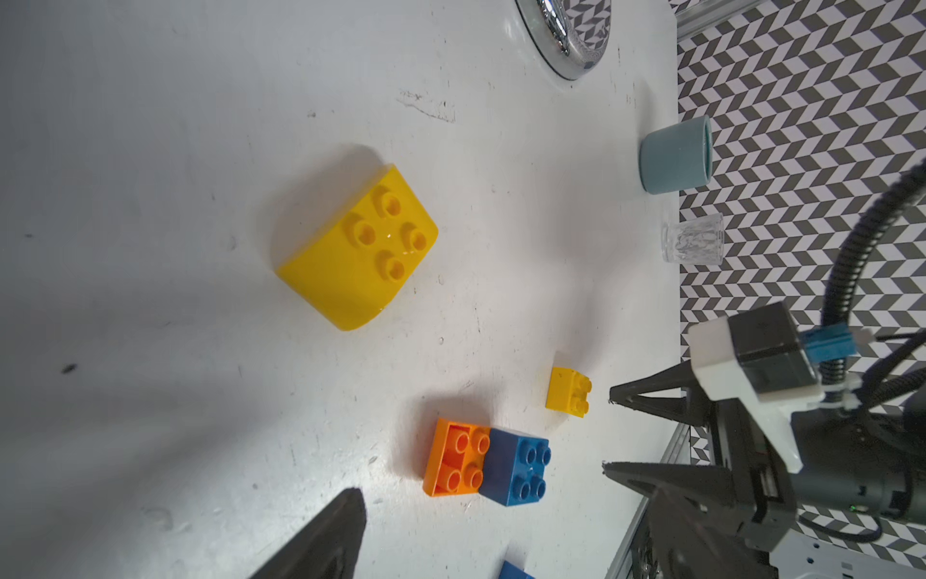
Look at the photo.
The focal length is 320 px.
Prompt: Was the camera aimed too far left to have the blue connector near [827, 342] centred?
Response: yes

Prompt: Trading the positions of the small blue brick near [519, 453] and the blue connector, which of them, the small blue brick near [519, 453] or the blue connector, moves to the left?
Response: the blue connector

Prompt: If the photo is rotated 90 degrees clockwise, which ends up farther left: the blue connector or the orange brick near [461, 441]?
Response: the orange brick

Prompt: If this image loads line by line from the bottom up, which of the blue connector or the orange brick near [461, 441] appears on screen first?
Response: the orange brick

